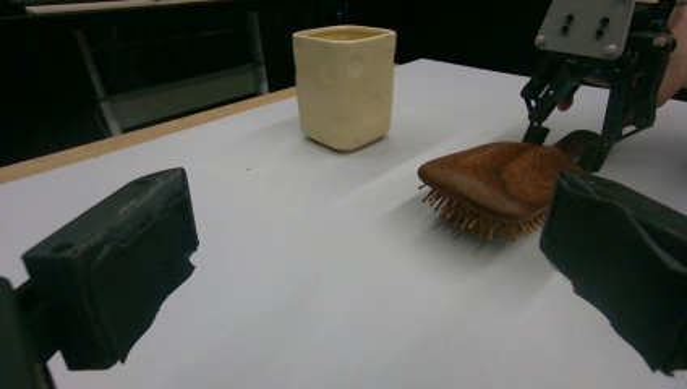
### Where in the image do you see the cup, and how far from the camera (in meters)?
(344, 76), 0.318 m

